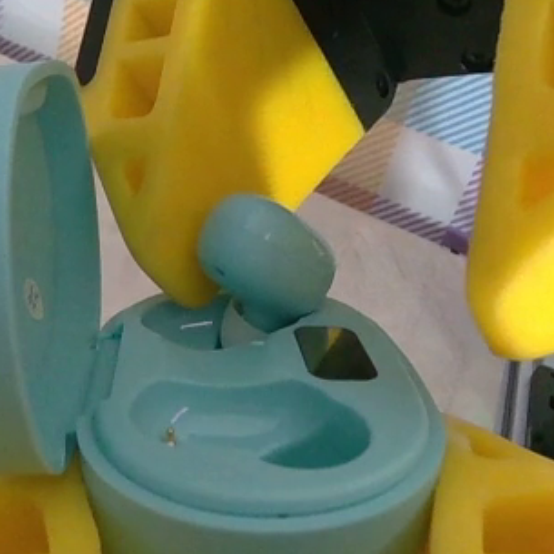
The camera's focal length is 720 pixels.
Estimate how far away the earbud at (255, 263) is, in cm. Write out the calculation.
True size ≈ 1.6 cm
Endpoints: (212, 277), (325, 243)
Size in pixels = sqrt((325 - 212)^2 + (277 - 243)^2) = 118 px
Depth = focal length * true size / size in pixels = 720 * 1.6 / 118 = 9.8 cm
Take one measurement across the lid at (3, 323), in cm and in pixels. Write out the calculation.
True size ≈ 3.5 cm
Endpoints: (3, 66), (3, 473)
Size in pixels = 473 - 66 = 407 px
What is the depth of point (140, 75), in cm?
10.6
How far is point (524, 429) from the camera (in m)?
0.519
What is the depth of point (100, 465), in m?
0.065
